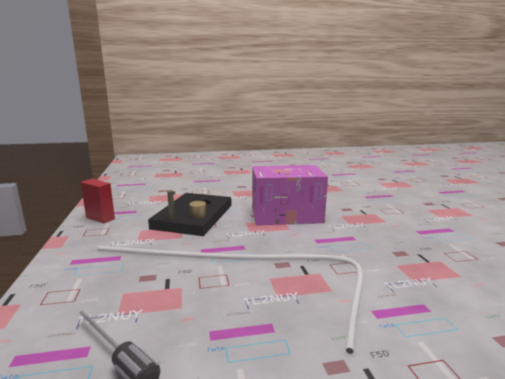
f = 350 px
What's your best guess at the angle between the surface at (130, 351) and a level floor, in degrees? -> 8
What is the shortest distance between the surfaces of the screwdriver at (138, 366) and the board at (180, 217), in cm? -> 19.2
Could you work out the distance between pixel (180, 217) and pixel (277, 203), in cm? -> 14.4
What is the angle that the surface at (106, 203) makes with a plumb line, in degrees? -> 0
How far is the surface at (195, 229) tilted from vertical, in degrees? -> 0
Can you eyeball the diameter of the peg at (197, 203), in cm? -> 2.3
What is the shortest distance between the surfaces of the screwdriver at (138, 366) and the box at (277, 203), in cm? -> 26.6
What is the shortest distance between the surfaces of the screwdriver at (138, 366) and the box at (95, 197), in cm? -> 22.9
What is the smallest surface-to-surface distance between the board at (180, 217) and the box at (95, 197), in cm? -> 7.0
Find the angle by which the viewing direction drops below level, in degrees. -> 18
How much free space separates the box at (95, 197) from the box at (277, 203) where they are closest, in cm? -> 21.7
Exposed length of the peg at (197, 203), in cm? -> 1.9
